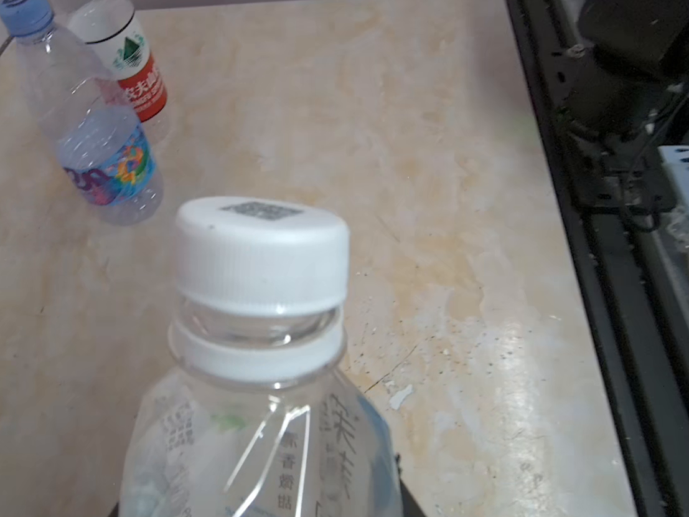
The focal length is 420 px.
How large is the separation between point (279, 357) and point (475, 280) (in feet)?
1.035

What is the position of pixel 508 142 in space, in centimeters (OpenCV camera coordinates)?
(15.2, -10.5, 44.4)

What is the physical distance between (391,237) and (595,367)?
0.166 metres

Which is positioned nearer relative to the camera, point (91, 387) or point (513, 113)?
point (91, 387)

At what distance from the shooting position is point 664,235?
38.9 centimetres

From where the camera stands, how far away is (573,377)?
32.8 cm

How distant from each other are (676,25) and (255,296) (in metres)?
0.376

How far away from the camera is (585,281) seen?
0.368 meters

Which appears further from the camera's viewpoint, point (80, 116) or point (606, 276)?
point (606, 276)

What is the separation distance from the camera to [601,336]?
34.7 cm

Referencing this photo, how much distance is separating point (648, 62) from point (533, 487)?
0.289m

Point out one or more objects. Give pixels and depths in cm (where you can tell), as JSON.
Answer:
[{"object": "colourful label", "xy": [103, 156], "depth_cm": 31.3}, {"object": "red-and-white label", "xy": [135, 72], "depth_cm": 36.6}, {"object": "white-and-green label", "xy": [259, 480]}, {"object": "dark square code", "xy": [263, 210], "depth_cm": 7.4}]

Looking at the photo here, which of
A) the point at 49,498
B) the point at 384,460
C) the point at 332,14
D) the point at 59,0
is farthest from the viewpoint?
the point at 332,14

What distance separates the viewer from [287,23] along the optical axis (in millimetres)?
552

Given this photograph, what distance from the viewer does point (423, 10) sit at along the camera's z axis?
0.560 metres

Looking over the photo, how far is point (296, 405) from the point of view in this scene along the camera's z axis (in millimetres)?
72

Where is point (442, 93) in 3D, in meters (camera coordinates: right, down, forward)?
(0.099, -0.166, 0.479)

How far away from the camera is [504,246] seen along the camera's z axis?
1.253 ft
